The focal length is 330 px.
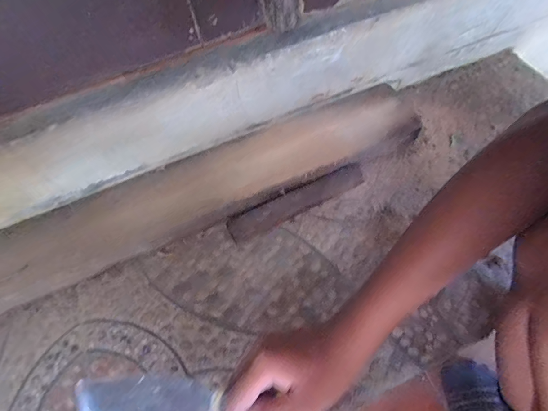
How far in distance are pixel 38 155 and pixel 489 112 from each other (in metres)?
0.62

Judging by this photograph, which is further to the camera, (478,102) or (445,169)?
(478,102)

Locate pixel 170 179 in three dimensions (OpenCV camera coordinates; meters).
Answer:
(-0.139, -0.036, 0.452)

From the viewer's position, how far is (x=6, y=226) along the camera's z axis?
0.45 meters

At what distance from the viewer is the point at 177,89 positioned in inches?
14.77

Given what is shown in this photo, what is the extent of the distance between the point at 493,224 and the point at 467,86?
0.40m

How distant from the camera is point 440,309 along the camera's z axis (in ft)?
1.26

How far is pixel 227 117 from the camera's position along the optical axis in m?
0.44

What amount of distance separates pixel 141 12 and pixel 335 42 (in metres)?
0.21

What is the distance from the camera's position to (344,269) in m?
0.42

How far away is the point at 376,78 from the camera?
1.636ft

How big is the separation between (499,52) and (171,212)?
0.63m

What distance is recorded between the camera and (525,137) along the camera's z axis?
257 millimetres

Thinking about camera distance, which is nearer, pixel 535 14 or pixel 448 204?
pixel 448 204

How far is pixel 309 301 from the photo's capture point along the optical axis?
1.325ft

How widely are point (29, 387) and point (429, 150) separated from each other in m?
0.60

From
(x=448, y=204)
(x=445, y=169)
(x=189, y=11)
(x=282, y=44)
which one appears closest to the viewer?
(x=448, y=204)

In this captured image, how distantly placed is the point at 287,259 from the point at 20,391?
34.4 cm

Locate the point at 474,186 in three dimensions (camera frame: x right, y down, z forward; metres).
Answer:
(0.171, -0.016, 0.272)

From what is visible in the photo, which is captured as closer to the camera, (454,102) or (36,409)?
(36,409)

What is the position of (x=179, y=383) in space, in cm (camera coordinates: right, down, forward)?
(-10.6, 20.1, 37.6)

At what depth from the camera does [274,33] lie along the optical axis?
37.3 centimetres

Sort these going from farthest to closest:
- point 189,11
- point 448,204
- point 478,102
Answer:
1. point 478,102
2. point 189,11
3. point 448,204
